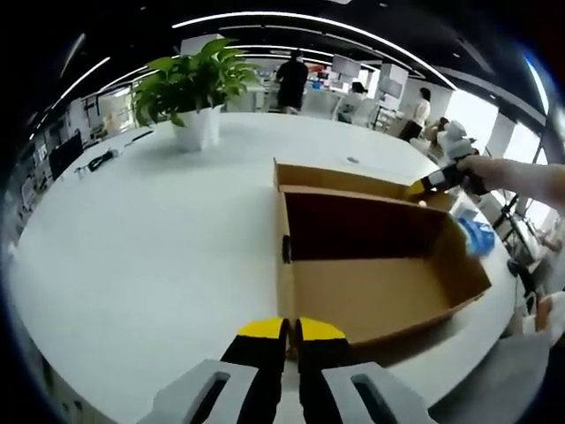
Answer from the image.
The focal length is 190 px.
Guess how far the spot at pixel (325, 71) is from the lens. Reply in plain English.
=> From the lens, the spot at pixel (325, 71) is about 405.1 cm away.
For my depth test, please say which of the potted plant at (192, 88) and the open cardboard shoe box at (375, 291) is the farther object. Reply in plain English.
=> Of the potted plant at (192, 88) and the open cardboard shoe box at (375, 291), the more remote from the camera is the potted plant.
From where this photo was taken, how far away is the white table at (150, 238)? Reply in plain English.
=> The range from the camera to the white table at (150, 238) is 22.9 cm.
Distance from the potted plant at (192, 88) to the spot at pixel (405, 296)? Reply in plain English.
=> Measured point to point, the spot at pixel (405, 296) and the potted plant at (192, 88) are 58.9 cm apart.
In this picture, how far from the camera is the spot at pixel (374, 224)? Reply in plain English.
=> By my estimate, the spot at pixel (374, 224) is 23.6 cm from the camera.
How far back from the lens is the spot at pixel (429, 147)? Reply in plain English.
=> By my estimate, the spot at pixel (429, 147) is 182.0 cm from the camera.
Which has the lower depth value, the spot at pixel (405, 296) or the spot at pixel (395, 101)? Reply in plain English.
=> Between the spot at pixel (405, 296) and the spot at pixel (395, 101), the lens is nearest to the spot at pixel (405, 296).
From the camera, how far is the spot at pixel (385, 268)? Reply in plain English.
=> The spot at pixel (385, 268) is at a depth of 24.2 cm.
